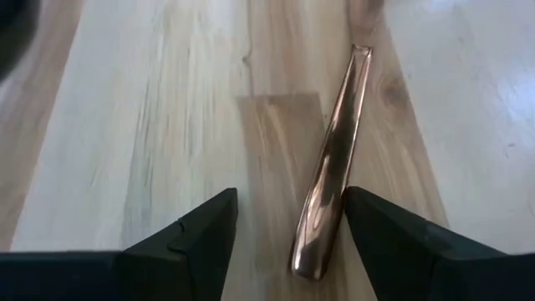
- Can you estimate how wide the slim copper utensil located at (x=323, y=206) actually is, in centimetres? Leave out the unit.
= 1.3
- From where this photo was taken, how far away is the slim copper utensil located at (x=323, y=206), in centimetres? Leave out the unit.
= 10.5
